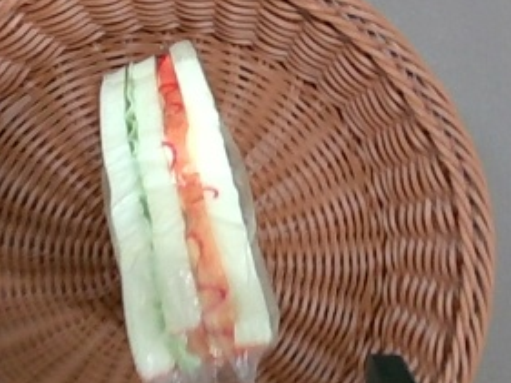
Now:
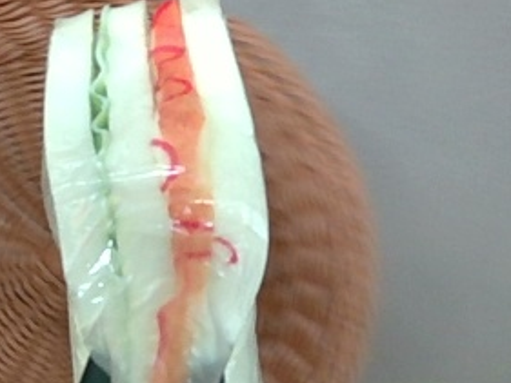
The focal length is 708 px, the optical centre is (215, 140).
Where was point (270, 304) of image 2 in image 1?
[365, 302]
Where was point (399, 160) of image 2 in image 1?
[496, 145]
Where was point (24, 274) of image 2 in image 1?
[108, 275]
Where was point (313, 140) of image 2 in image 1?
[431, 121]
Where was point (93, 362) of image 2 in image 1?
on the gripper
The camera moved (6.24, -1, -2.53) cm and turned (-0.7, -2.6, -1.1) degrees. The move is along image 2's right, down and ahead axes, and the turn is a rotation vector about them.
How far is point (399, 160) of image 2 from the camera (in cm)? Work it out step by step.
Same point in image 1: (496, 145)
Lens distortion: small
With the camera's turn undone = (496, 145) rotated by (0.7, 2.6, 1.1) degrees = (534, 142)
Parallax in x = 534 − 399 = 135 px
Pixels from centre = 534 − 215 = 319 px
Depth = (focal length × move right − pixels from centre × move ahead) ÷ parallax = (708 × 6.24 − 319 × (-2.53)) ÷ 135 = (4417.92 − (-807.07)) ÷ 135 = 5224.99 ÷ 135 = 38.7 cm
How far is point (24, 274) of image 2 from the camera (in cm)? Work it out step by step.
Same point in image 1: (108, 275)
Lens distortion: small
With the camera's turn undone = (108, 275) rotated by (0.7, 2.6, 1.1) degrees = (138, 264)
Parallax in x = 138 − 24 = 114 px
Pixels from centre = 138 − 215 = -77 px
Depth = (focal length × move right − pixels from centre × move ahead) ÷ parallax = (708 × 6.24 − (-77) × (-2.53)) ÷ 114 = (4417.92 − 194.81) ÷ 114 = 4223.11 ÷ 114 = 37.0 cm
